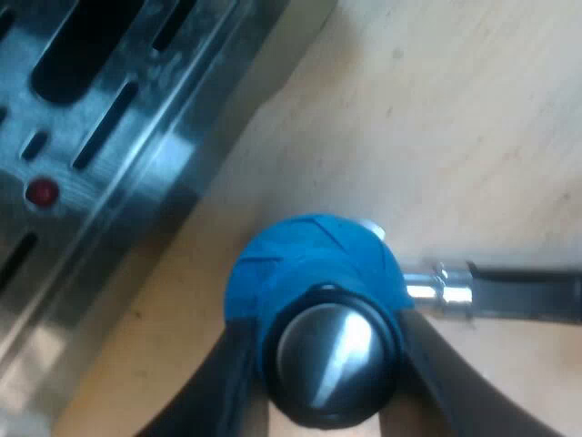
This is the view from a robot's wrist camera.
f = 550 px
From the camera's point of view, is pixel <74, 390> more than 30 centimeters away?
no
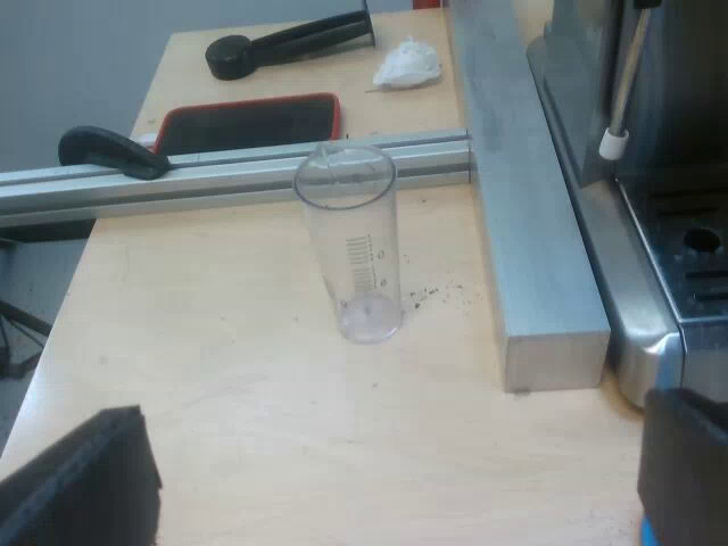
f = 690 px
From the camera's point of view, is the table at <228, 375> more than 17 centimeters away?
yes
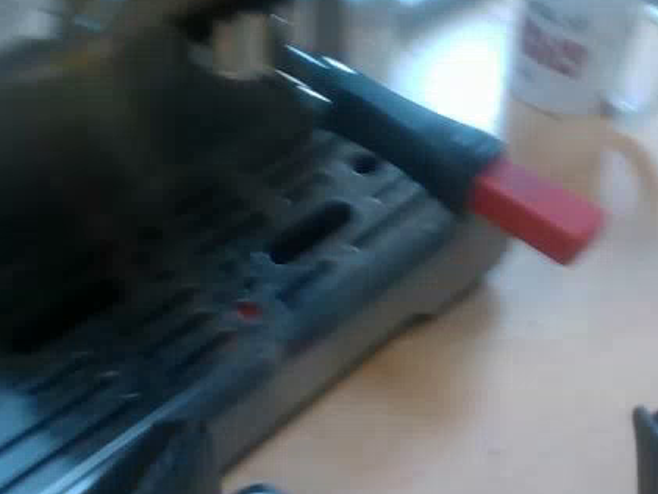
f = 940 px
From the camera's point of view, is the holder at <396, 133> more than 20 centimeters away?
yes
